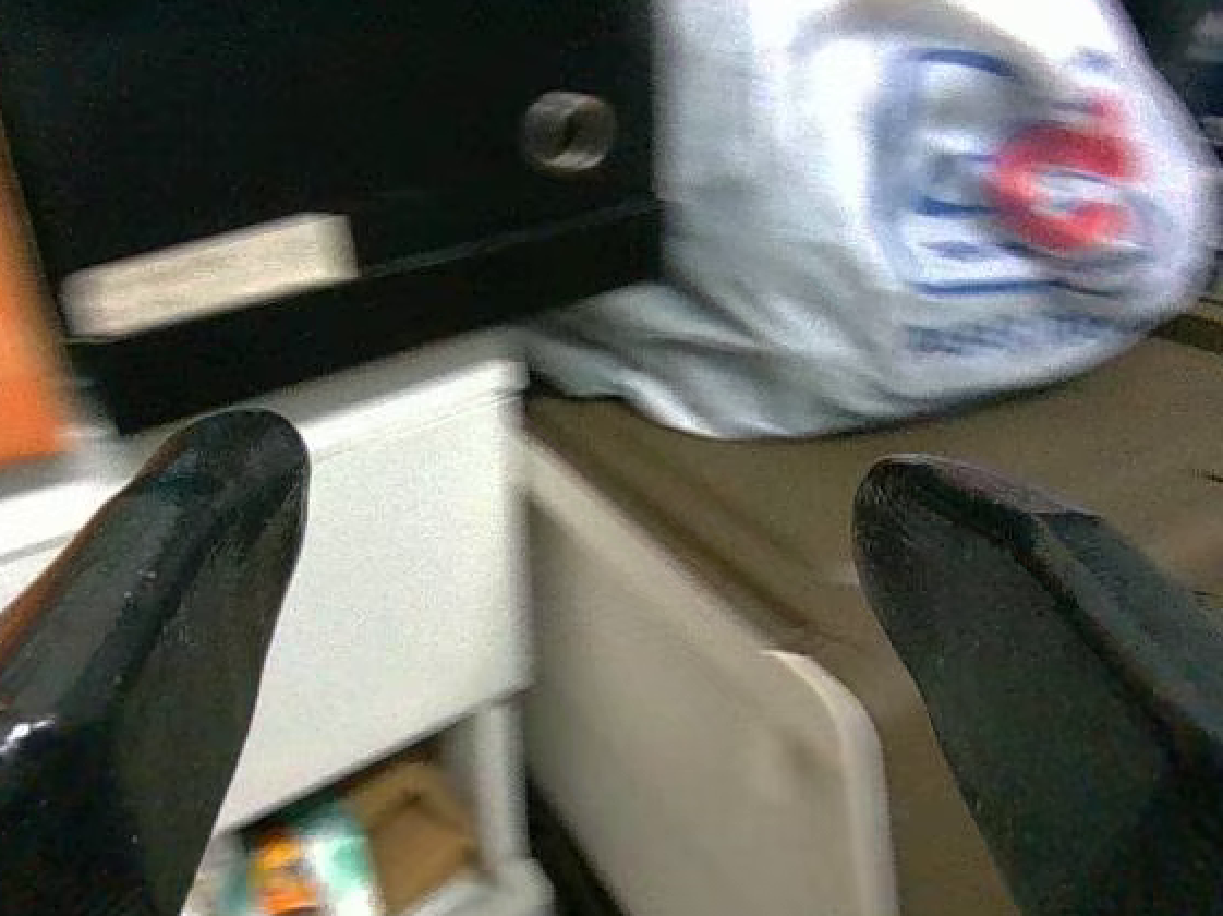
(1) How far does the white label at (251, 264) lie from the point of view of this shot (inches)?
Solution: about 10 inches
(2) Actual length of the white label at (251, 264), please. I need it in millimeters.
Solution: about 79 millimeters
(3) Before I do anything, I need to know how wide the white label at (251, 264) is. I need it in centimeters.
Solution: about 2 centimeters
